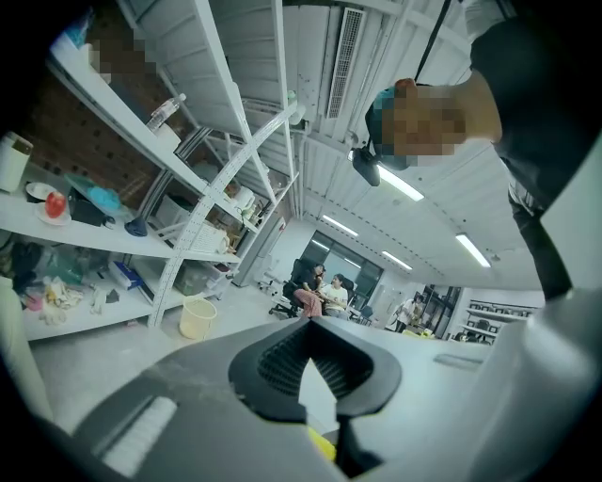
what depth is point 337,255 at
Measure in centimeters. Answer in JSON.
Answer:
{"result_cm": 465.9}
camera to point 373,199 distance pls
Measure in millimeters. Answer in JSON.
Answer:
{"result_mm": 2703}
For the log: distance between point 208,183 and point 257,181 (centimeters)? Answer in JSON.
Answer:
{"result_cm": 53.1}
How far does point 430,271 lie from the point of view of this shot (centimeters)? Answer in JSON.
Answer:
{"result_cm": 367.2}
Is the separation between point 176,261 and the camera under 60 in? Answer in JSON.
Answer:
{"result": true}
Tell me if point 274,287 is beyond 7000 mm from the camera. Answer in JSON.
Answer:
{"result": false}
